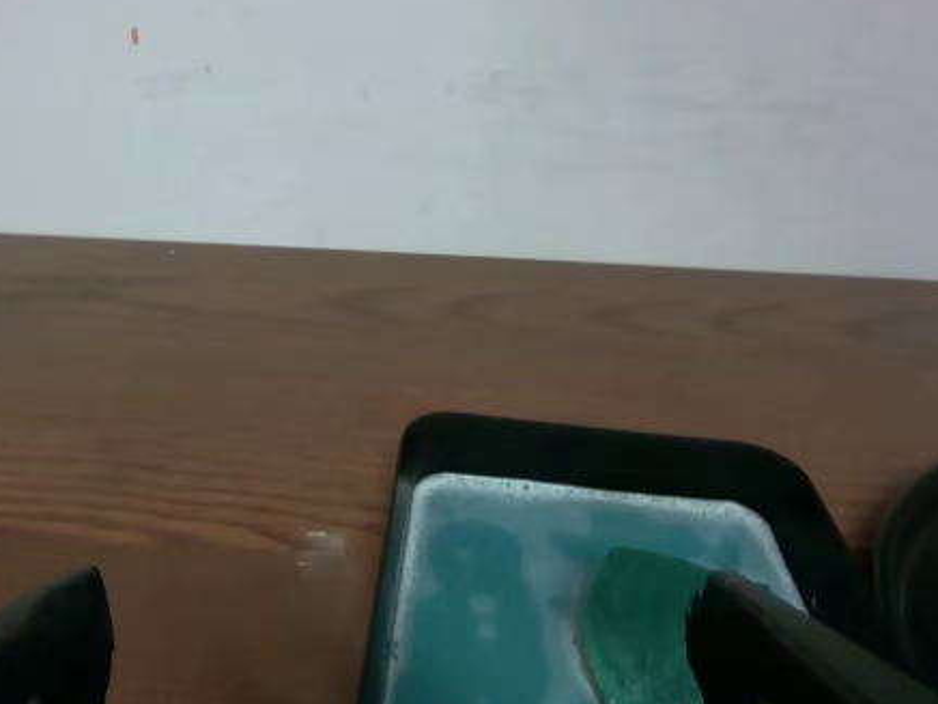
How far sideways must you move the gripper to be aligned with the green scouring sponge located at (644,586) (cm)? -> The TCP must translate sideways to align with the green scouring sponge located at (644,586), by 9.2 centimeters to the right.
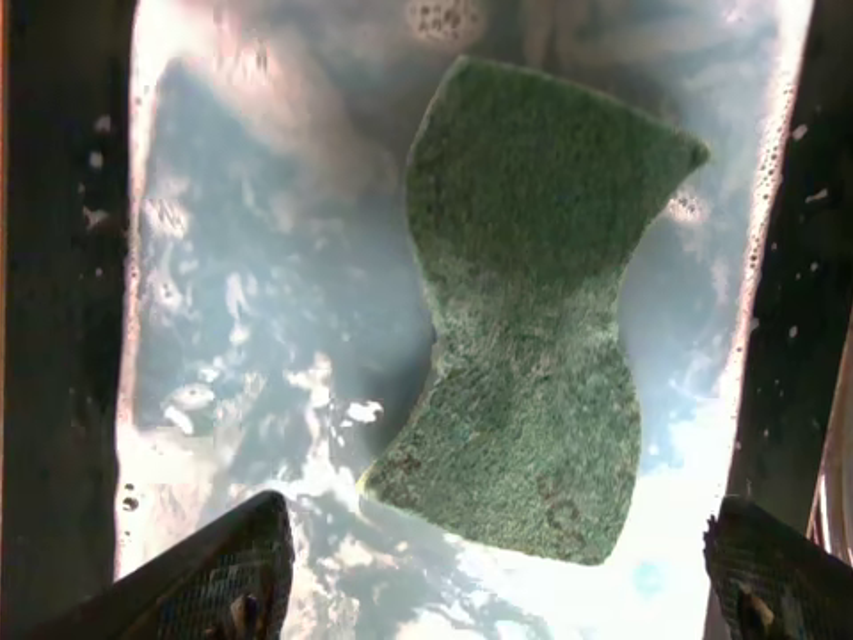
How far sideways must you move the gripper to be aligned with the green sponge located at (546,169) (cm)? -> The TCP must translate sideways to align with the green sponge located at (546,169), by 1.1 centimeters to the right.
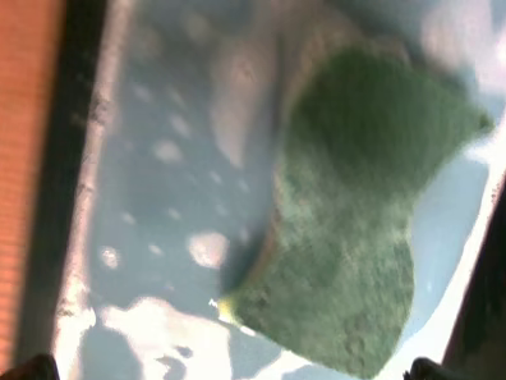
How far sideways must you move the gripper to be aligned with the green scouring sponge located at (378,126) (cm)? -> The TCP must translate sideways to align with the green scouring sponge located at (378,126), by 5.1 centimeters to the right.
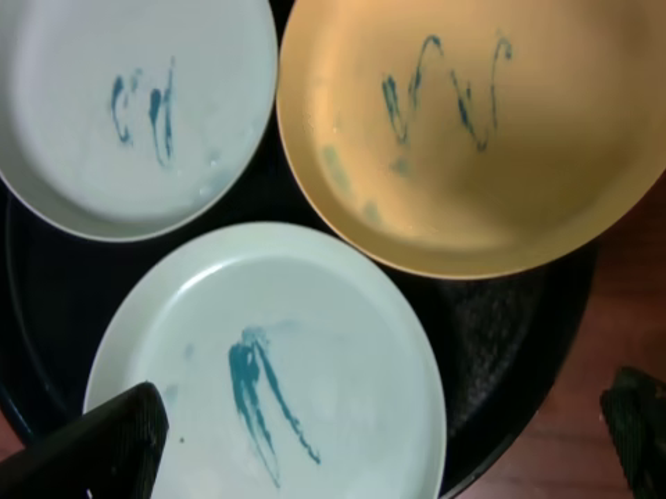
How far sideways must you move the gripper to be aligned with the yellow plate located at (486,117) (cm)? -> The TCP must translate sideways to align with the yellow plate located at (486,117), by 5.4 centimeters to the right.
